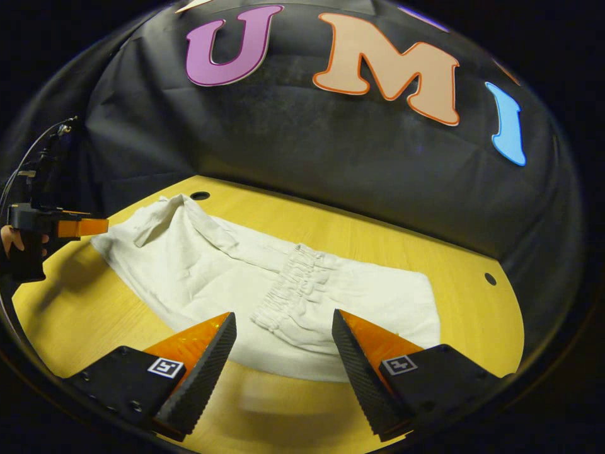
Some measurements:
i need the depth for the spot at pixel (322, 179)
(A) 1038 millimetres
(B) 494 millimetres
(B)
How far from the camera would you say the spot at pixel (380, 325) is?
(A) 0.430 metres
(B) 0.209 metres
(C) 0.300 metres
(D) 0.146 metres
(B)
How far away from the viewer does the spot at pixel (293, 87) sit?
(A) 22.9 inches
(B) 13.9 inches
(B)
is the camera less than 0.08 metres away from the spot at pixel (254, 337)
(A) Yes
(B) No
(B)
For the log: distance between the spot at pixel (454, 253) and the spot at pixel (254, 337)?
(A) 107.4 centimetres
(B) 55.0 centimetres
(B)
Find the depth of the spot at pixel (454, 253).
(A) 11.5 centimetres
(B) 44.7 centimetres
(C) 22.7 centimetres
(B)
